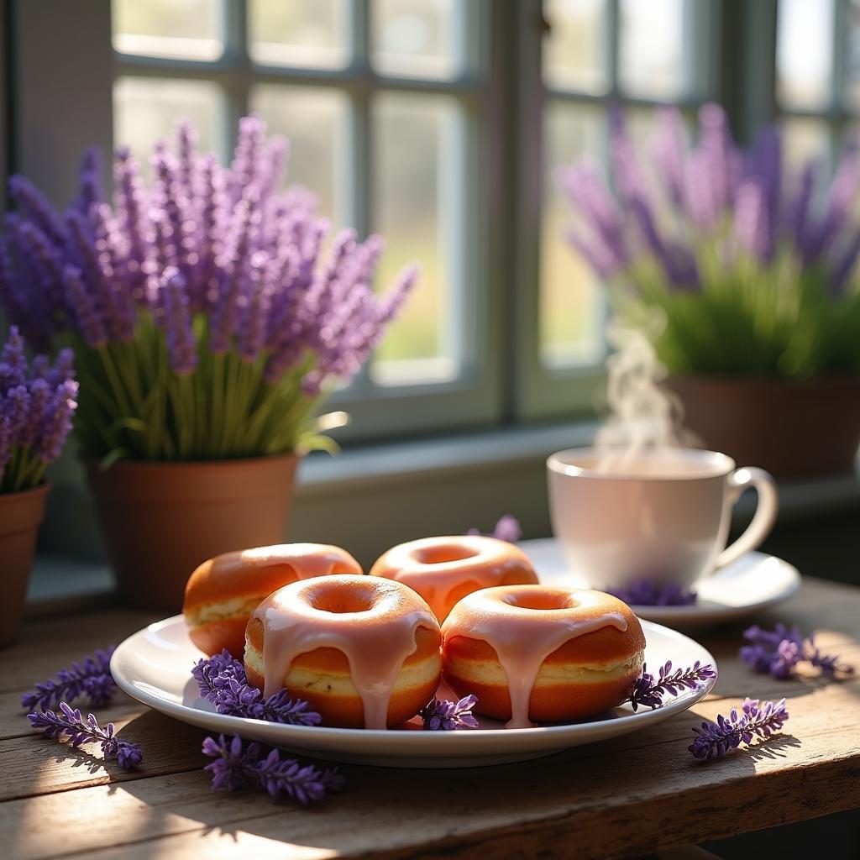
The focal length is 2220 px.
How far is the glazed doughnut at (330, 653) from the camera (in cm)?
105.0
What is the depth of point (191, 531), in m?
1.329
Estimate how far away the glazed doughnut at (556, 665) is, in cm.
106.7
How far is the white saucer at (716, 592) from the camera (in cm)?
134.1
